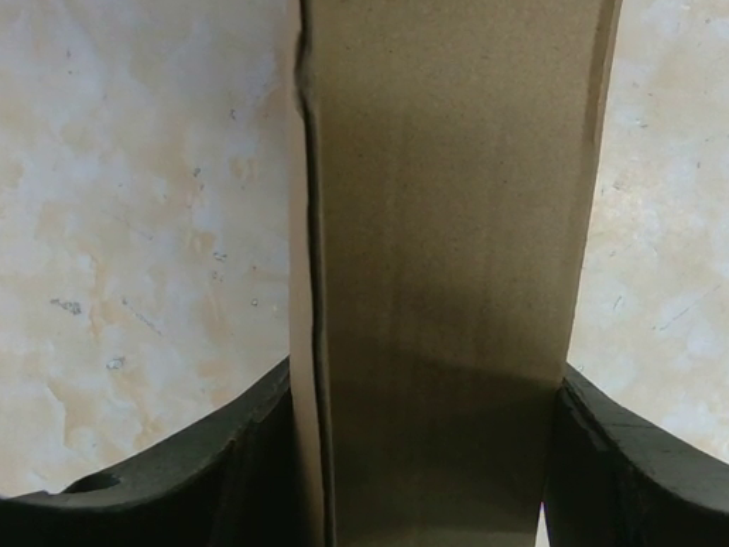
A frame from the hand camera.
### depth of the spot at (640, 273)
19.7 cm

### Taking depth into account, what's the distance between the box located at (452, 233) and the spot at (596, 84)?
3.3 cm

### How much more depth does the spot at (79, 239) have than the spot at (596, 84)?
11.7 cm

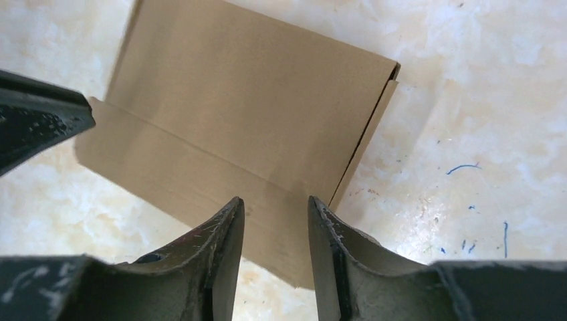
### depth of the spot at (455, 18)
19.1 cm

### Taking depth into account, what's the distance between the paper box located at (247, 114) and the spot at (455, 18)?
15.2 cm

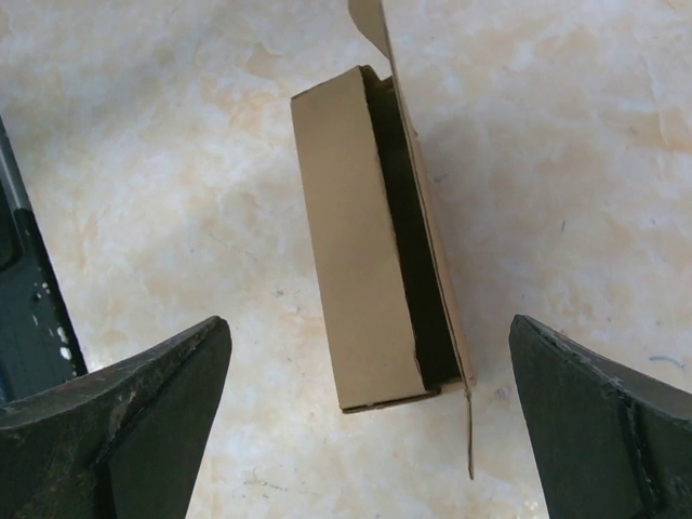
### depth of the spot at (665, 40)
31.2 cm

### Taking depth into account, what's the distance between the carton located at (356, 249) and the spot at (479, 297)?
11.7 cm

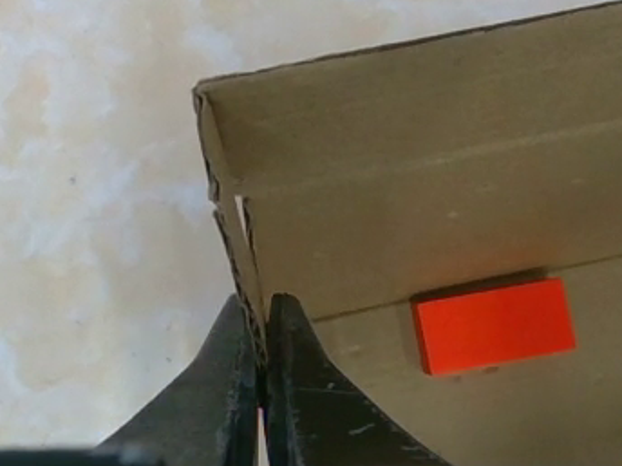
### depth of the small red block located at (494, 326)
26.5 cm

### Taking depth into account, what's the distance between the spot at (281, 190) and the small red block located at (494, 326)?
13.5 cm

